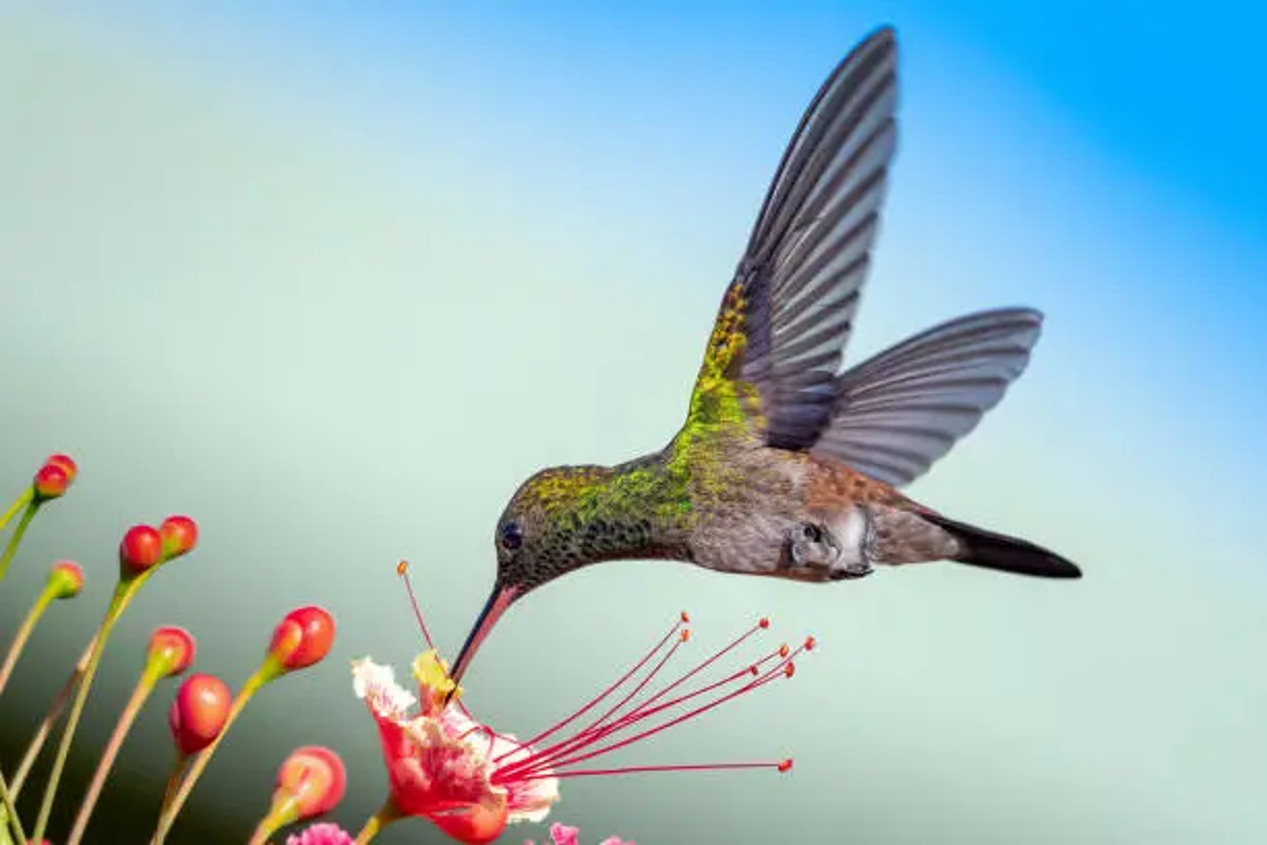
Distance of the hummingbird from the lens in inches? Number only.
11.2
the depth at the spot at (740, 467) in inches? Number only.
11.4
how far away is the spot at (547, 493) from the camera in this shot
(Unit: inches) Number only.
10.7
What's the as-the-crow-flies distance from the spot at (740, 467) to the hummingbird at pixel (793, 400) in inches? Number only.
0.5
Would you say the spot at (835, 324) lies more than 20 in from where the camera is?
nope
